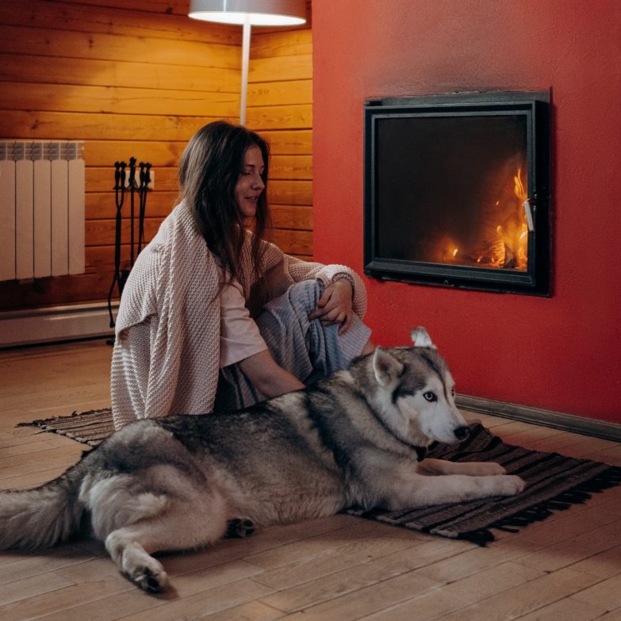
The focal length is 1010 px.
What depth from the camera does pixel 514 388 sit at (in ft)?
11.4

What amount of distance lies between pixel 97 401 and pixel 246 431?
152 cm

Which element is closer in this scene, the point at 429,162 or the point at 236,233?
the point at 236,233

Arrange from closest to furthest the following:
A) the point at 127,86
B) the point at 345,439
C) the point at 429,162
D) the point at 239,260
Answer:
the point at 345,439 → the point at 239,260 → the point at 429,162 → the point at 127,86

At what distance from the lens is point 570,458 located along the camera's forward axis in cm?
294

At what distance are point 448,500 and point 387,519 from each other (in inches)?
6.6

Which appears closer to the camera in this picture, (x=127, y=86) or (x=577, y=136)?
(x=577, y=136)

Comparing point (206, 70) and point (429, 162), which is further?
point (206, 70)

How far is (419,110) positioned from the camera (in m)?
3.61

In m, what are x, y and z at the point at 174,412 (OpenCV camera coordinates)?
(-0.38, 0.29, 2.81)

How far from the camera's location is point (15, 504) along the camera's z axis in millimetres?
2123

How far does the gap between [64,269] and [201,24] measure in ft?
4.97

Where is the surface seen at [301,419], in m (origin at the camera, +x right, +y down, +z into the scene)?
(-0.02, 0.26, 2.45)

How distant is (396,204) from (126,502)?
200 cm

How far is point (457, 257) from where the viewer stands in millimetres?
3631

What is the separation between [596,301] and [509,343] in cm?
37

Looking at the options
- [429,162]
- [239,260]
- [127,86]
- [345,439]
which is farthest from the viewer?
[127,86]

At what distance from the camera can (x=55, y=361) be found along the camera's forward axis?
14.7ft

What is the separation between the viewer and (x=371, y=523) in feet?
7.92

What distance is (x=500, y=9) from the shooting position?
3355 mm

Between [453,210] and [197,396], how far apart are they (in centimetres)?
134

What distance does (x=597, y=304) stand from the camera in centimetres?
321

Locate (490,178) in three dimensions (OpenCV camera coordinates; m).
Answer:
(0.62, -0.46, 3.49)
